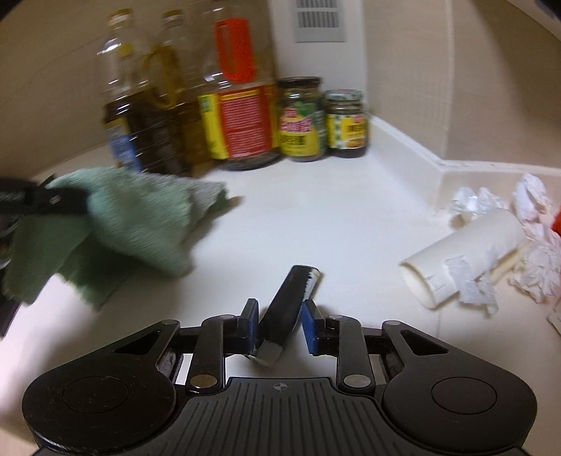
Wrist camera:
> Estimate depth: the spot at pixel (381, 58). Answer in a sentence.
It's 28.0 cm away.
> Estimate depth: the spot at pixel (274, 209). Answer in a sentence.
It's 28.1 cm away.
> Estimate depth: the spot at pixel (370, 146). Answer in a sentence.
It's 36.9 cm away.
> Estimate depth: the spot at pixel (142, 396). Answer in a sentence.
It's 4.7 cm away.
